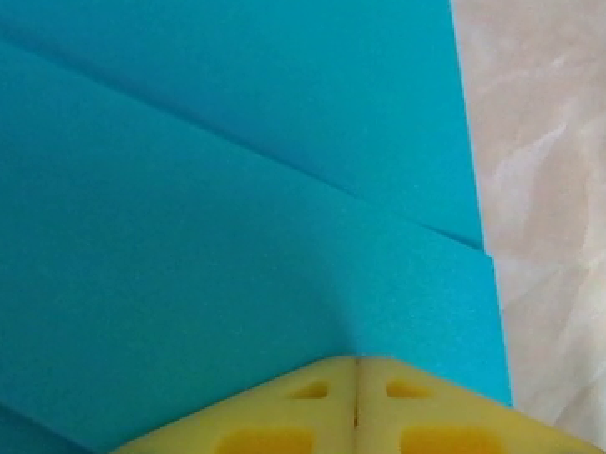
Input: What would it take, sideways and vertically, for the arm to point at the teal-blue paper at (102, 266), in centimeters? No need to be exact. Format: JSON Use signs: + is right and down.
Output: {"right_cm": -3, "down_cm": -3}
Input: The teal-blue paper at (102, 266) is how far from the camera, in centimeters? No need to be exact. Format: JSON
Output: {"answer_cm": 7}
